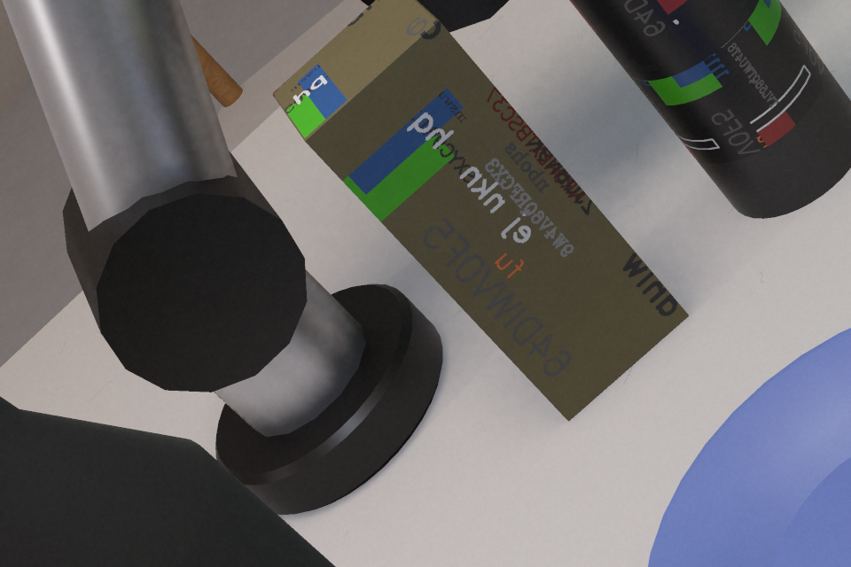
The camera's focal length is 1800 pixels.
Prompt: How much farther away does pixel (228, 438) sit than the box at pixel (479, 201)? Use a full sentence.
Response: Pixel (228, 438) is farther from the camera than the box at pixel (479, 201) by 18.6 centimeters.

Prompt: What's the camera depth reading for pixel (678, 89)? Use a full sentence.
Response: Looking through the camera, pixel (678, 89) is about 82.5 centimeters away.

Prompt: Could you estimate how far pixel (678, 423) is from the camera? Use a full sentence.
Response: The camera sees pixel (678, 423) at a depth of 81.1 centimeters.

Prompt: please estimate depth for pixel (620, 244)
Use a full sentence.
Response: Pixel (620, 244) has a depth from the camera of 83.2 centimeters.

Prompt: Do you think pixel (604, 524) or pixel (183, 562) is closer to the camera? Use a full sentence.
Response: Of pixel (604, 524) and pixel (183, 562), nearest the camera position is pixel (183, 562).

